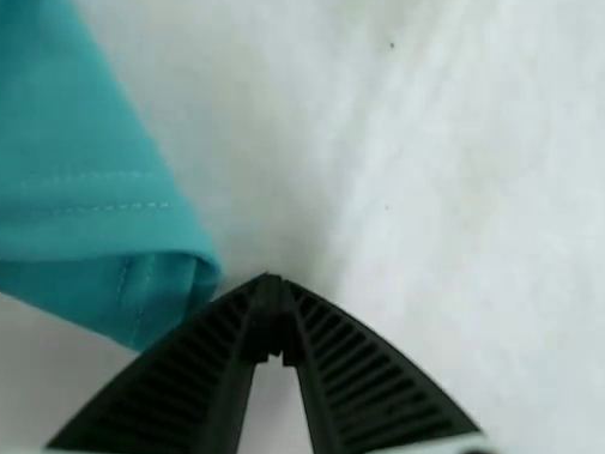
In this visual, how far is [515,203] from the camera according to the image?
0.13 meters

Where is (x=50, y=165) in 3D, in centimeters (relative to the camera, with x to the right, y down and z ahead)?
(-4.8, -1.2, 10.3)

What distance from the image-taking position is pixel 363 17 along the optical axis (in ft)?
0.39

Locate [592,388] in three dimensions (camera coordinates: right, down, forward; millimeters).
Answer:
(75, 42, 141)

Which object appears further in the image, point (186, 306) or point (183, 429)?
point (186, 306)

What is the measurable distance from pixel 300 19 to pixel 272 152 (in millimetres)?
30

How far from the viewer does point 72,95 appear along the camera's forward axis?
0.347ft

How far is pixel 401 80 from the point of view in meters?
0.12

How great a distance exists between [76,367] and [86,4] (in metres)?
0.09

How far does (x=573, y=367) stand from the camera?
0.14m

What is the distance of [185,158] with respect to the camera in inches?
5.12

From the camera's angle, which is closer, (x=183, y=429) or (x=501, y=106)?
(x=183, y=429)

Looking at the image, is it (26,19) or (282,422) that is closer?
(26,19)

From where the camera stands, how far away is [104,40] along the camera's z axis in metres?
0.12

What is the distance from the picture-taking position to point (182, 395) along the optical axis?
0.294ft

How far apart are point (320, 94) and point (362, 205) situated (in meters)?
0.03

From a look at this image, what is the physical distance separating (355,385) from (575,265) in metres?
0.07

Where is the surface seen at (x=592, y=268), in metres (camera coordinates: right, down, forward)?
(0.072, 0.010, 0.134)

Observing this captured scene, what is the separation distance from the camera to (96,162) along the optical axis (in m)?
0.11

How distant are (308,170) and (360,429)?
64 millimetres
